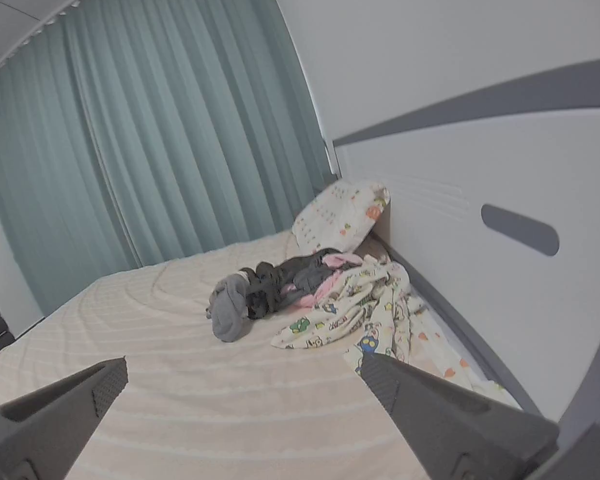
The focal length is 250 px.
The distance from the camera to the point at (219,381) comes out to fifty-two centimetres.
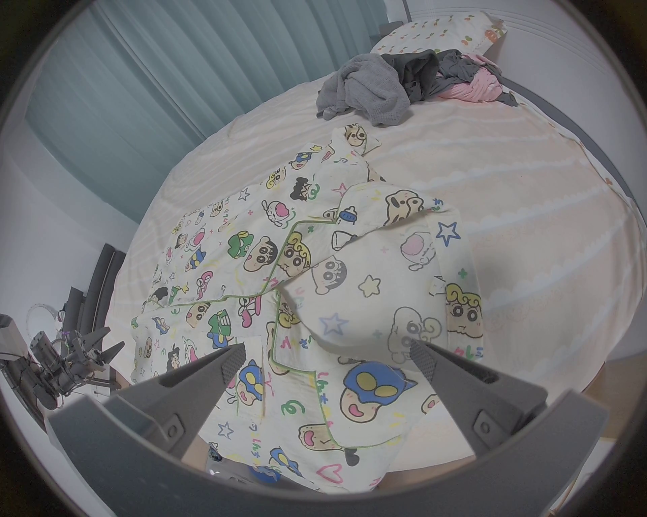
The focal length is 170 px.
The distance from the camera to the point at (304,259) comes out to nineteen centimetres.
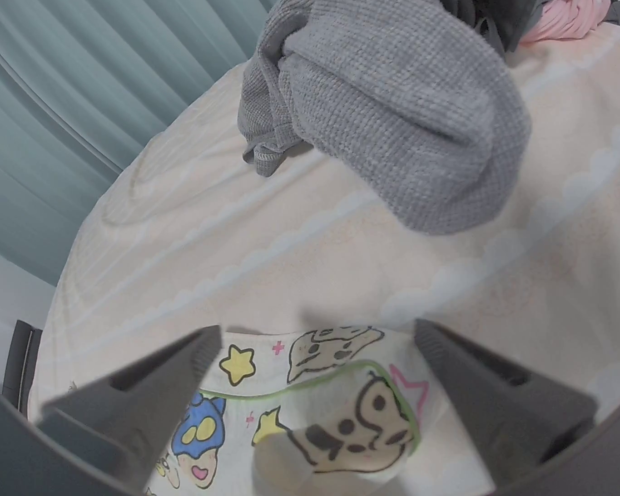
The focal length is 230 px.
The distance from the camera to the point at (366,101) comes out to nine centimetres.
